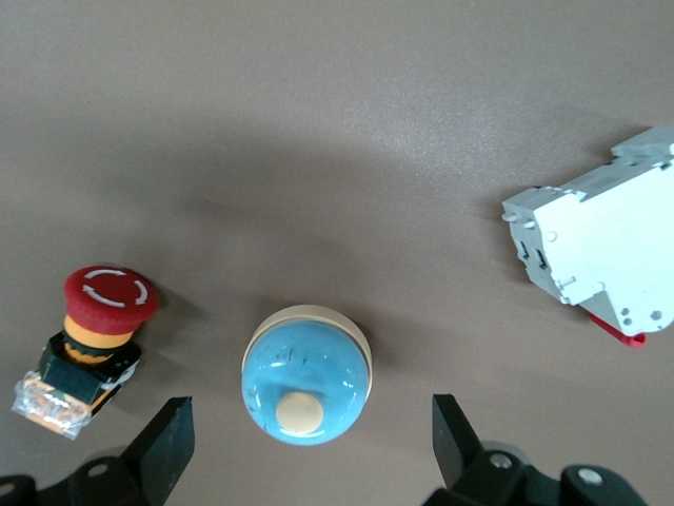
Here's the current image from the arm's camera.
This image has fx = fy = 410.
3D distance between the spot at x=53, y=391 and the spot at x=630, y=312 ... 25.0 cm
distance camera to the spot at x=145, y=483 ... 11.2 cm
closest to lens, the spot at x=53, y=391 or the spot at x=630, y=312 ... the spot at x=630, y=312
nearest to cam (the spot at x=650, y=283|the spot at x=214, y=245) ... the spot at x=650, y=283
